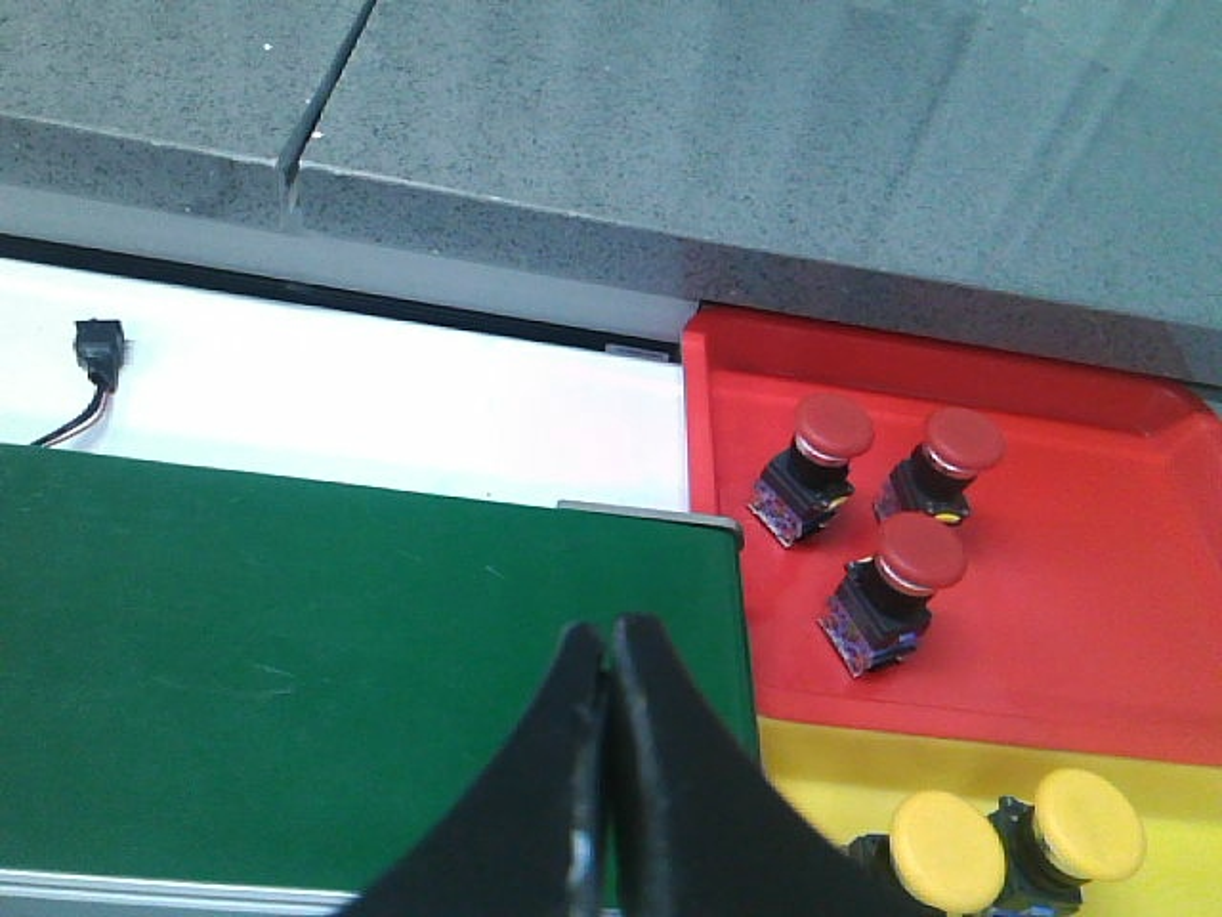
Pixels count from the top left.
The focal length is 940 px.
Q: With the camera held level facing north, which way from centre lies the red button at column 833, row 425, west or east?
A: East.
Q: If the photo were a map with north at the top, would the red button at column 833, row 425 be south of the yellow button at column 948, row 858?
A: No.
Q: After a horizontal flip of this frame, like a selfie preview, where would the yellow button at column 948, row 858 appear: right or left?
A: Left.
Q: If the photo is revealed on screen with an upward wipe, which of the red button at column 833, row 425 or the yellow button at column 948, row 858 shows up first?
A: The yellow button.
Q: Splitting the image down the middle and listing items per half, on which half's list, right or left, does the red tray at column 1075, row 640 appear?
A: Right.
